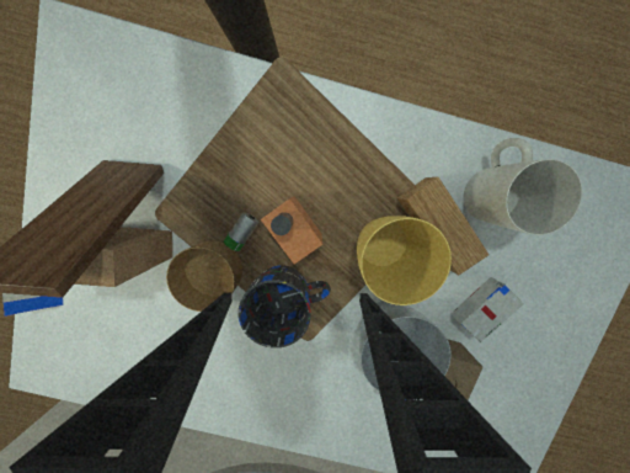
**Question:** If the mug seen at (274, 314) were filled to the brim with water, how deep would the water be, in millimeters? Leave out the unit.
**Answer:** 76

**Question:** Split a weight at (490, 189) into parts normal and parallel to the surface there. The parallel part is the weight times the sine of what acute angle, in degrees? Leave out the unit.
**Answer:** 88

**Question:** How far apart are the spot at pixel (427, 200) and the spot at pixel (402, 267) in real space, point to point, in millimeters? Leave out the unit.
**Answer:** 96

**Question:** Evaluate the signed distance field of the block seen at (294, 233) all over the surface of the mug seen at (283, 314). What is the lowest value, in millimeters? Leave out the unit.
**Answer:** 21

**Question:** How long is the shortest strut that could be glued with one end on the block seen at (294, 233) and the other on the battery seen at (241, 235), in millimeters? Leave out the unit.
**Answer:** 18

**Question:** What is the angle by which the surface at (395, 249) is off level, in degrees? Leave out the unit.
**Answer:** 1

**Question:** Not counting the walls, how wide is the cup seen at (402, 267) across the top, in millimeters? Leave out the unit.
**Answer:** 93

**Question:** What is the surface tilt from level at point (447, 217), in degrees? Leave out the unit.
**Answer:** 0

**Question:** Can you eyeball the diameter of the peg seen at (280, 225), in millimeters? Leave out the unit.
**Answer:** 21

